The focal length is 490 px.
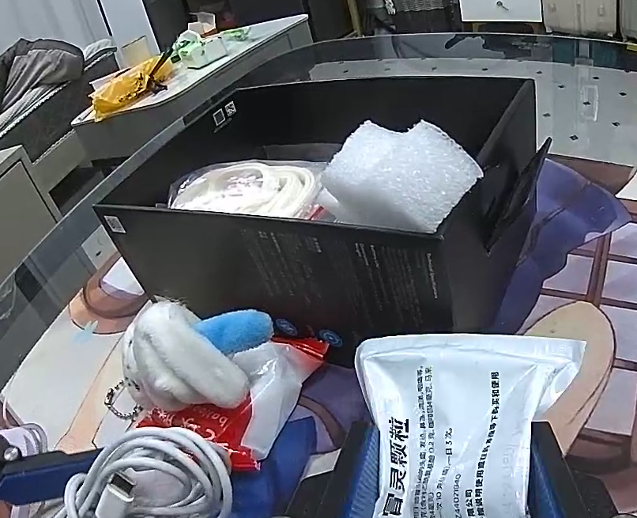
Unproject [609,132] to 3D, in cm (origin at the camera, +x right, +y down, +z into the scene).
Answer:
(20.6, -10.0, 30.2)

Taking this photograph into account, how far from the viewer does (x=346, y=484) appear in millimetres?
91

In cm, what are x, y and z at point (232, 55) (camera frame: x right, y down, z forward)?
(-24.6, -51.9, 116.8)

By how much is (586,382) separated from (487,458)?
76 millimetres

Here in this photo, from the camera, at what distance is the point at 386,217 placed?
0.430ft

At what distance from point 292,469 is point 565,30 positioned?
6.518 feet

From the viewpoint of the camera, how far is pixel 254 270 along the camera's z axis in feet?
0.58

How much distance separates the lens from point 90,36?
3065 mm

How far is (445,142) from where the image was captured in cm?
12.2

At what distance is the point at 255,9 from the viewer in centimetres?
229.8

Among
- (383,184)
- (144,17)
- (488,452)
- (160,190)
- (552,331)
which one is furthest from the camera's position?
(144,17)

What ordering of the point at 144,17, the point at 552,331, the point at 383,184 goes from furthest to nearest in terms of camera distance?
1. the point at 144,17
2. the point at 552,331
3. the point at 383,184

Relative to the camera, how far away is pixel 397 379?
131 millimetres

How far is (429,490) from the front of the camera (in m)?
0.11

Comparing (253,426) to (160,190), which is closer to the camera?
(253,426)

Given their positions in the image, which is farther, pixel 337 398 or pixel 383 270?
pixel 337 398

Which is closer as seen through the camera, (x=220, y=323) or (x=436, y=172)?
(x=436, y=172)

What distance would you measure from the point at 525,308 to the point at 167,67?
1.24 meters

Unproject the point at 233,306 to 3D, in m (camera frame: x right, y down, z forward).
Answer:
(-0.037, 0.019, 0.207)

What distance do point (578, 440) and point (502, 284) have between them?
7.1 centimetres

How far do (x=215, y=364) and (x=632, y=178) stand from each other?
0.786 feet

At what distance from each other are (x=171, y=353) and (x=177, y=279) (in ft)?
0.27

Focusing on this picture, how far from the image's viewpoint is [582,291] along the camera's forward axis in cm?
18.4
